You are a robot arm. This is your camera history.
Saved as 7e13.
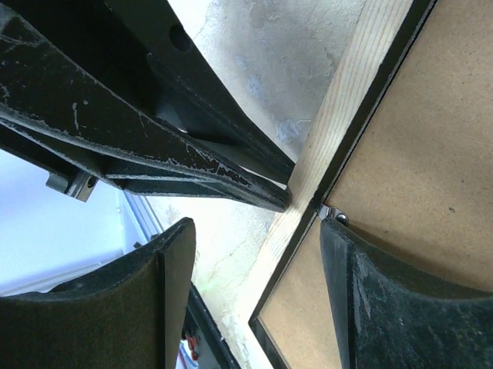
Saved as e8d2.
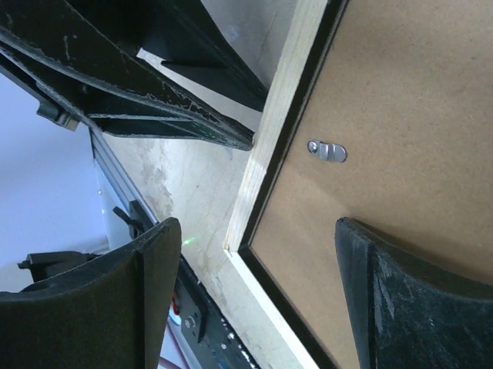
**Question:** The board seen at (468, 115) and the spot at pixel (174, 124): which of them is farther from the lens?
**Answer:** The spot at pixel (174, 124)

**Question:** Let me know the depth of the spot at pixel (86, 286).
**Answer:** 7.5 centimetres

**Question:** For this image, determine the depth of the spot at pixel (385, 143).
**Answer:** 12.3 centimetres

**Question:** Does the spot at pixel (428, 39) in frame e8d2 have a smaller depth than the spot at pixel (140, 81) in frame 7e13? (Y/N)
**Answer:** Y

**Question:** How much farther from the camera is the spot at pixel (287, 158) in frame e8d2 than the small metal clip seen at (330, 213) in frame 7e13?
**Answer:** 2.5 centimetres

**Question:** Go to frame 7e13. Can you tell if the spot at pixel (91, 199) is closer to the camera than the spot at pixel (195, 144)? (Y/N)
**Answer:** N

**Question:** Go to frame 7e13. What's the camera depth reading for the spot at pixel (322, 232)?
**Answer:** 14.4 centimetres

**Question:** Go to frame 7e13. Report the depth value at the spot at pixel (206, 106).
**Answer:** 12.4 centimetres

